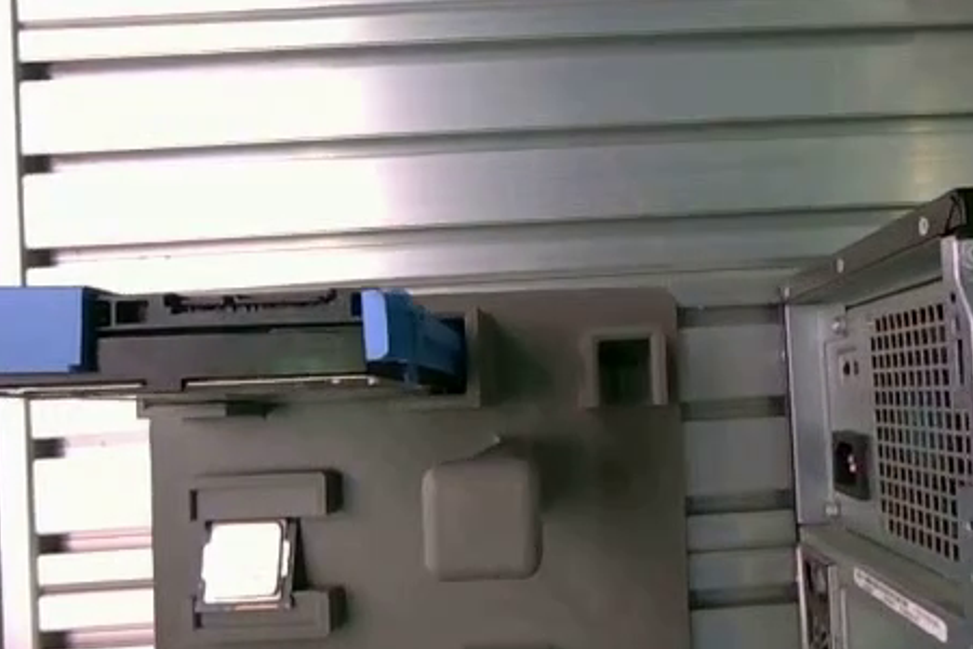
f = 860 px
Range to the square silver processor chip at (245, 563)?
Roughly 33.8 cm
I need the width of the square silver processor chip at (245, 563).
Roughly 3.6 cm
